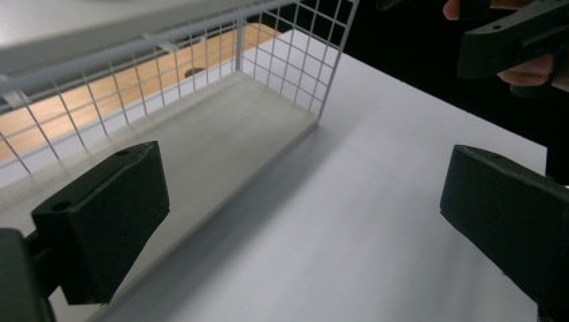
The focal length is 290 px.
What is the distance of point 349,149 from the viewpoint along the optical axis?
391mm

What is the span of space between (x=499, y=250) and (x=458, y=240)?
0.29m

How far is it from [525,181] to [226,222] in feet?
0.84

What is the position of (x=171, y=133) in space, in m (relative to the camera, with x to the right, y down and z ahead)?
(-0.131, -0.032, 0.336)

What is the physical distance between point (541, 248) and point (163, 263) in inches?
10.19

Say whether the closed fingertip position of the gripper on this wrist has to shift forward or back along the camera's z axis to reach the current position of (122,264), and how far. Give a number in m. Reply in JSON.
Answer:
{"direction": "back", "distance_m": 0.043}

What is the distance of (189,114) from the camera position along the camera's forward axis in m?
0.36

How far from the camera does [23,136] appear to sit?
1.072 ft

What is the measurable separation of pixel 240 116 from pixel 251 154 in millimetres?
69

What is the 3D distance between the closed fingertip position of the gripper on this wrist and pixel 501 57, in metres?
0.10

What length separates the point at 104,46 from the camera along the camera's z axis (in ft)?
0.38

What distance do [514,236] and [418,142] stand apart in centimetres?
38.9

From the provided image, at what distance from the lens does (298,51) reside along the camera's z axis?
1.797ft

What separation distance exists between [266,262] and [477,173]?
222 mm

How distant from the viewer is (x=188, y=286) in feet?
0.80

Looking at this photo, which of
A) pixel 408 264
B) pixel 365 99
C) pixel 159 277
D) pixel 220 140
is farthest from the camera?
pixel 365 99

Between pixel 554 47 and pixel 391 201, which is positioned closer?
pixel 554 47

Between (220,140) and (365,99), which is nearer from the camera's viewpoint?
(220,140)

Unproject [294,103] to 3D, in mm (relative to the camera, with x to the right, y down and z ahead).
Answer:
(14, -81, 414)

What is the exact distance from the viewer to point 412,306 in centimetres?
26.3

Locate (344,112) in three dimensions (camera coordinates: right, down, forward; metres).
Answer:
(0.091, -0.076, 0.447)

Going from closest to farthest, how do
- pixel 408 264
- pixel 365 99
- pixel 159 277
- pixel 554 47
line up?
pixel 554 47, pixel 159 277, pixel 408 264, pixel 365 99

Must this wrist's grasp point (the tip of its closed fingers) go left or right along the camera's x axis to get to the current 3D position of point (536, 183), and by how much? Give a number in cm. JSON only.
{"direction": "right", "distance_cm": 4.5}

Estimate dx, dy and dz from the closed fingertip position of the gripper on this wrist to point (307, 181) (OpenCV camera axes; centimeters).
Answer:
(1.7, 2.2, 23.0)

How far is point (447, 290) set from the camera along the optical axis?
0.28 m

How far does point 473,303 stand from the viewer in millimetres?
274

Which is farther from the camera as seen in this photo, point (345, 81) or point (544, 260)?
point (345, 81)
